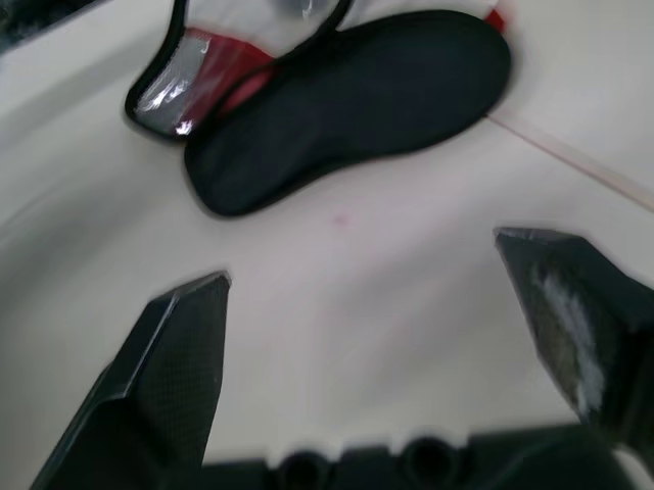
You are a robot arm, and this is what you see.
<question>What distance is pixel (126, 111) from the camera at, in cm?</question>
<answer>36.4</answer>
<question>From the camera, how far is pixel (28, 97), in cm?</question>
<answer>41.0</answer>
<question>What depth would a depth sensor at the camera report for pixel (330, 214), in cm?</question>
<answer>25.4</answer>
